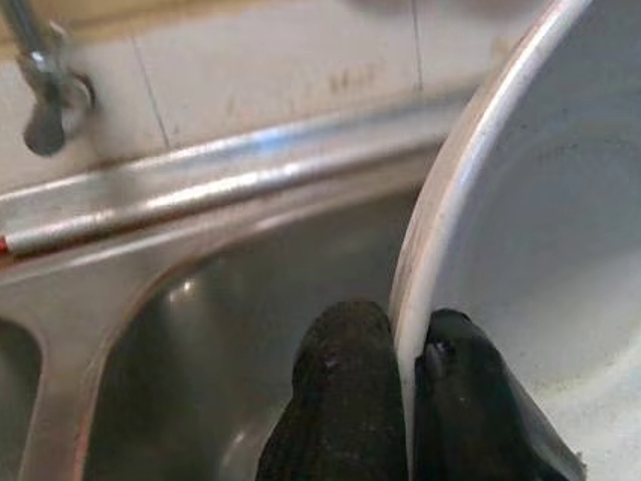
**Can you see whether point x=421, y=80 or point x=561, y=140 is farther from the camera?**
point x=421, y=80

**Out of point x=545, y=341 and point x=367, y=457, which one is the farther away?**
point x=545, y=341

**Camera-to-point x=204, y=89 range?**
~43.4 cm

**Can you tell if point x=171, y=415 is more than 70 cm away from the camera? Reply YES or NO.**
NO

